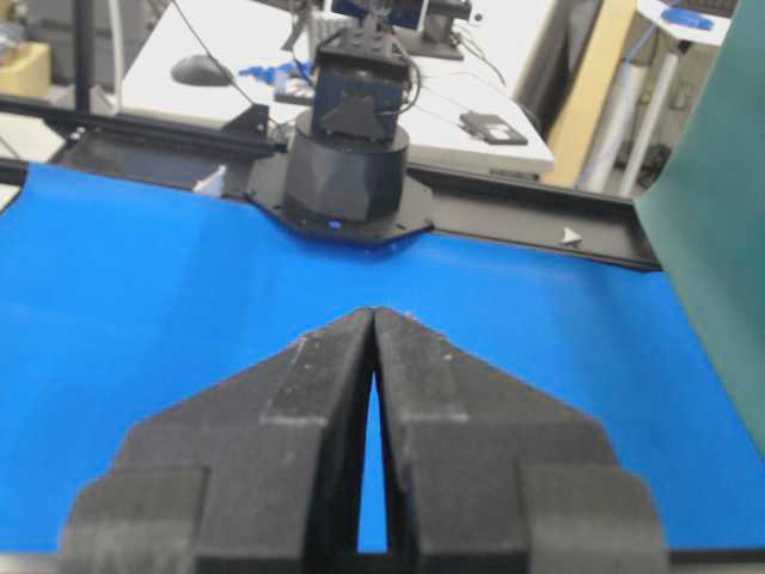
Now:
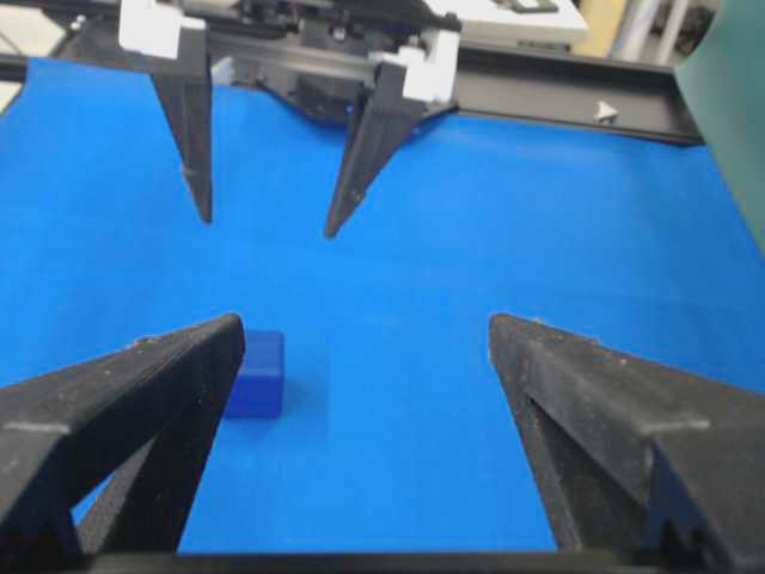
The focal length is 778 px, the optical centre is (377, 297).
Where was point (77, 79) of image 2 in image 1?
[74, 185]
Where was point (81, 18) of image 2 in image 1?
[81, 129]
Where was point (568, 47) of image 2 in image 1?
[536, 176]
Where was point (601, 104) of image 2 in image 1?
[566, 230]
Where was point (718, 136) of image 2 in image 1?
[675, 264]
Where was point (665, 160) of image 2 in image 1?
[625, 284]
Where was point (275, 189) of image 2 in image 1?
[258, 295]
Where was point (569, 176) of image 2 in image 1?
[536, 295]
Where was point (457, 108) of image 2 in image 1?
[432, 227]
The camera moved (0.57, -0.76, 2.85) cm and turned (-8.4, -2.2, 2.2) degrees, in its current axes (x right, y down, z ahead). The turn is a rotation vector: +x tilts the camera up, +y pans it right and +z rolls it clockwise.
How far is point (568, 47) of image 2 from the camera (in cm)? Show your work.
Match in image 1: (536, 176)
Lens distortion: small
Without the rotation = (536, 176) rotated by (8.4, 2.2, -2.2) degrees = (566, 47)
Shift in x = 566 - 568 = -2 px, too small to triangulate
Depth: about 120.9 cm
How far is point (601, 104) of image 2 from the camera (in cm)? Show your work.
Match in image 1: (566, 230)
Lens distortion: small
Without the rotation = (566, 230) rotated by (8.4, 2.2, -2.2) degrees = (598, 103)
Shift in x = 598 - 601 = -3 px, too small to triangulate
Depth: about 82.8 cm
